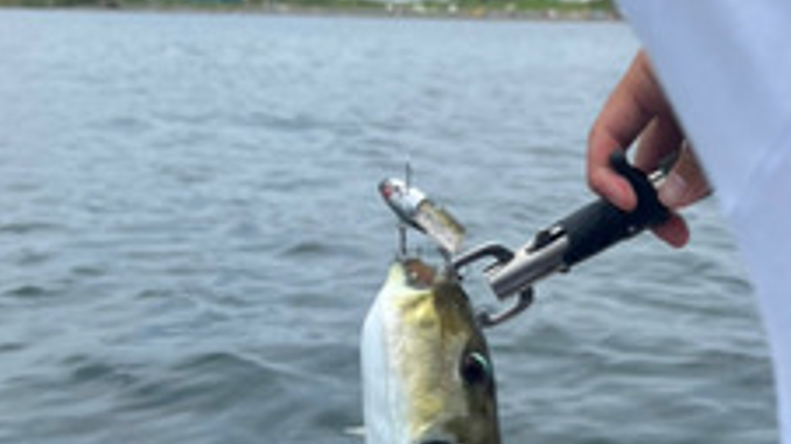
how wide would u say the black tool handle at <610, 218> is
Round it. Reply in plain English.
2 cm, roughly.
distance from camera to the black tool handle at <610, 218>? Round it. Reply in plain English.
Somewhere near 77 cm.
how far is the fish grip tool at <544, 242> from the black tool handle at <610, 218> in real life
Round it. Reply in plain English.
roughly 3 cm
